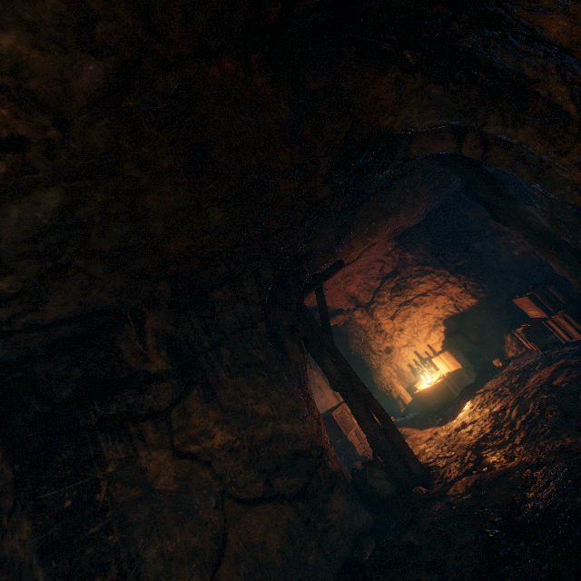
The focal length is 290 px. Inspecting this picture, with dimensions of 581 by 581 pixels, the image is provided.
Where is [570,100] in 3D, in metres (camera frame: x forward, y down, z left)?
(2.19, -1.44, -2.11)

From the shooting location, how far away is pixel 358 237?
648cm

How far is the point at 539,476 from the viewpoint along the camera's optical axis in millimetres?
3520

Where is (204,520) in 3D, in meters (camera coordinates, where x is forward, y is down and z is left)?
(3.52, 2.79, 1.04)

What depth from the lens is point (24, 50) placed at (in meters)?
1.58

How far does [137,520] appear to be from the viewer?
122 inches

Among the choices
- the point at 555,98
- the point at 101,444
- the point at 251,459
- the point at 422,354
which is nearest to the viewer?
the point at 555,98

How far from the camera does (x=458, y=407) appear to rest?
722 cm

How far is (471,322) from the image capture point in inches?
338

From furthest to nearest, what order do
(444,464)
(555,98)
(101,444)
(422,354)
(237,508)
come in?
(422,354)
(444,464)
(237,508)
(101,444)
(555,98)

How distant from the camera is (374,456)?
596cm

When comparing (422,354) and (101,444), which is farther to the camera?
(422,354)

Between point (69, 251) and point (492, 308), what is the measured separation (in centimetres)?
947

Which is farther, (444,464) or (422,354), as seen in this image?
(422,354)

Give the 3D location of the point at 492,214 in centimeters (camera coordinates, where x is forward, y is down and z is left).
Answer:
(547, -143, -381)

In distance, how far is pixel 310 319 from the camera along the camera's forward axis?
6188 millimetres

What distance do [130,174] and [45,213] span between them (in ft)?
2.35

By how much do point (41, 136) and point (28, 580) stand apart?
3.91 meters

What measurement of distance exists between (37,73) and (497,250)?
9.76 m

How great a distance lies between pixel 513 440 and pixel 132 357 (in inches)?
231

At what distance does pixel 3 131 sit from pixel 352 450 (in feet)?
30.4

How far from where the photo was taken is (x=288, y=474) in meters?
4.59
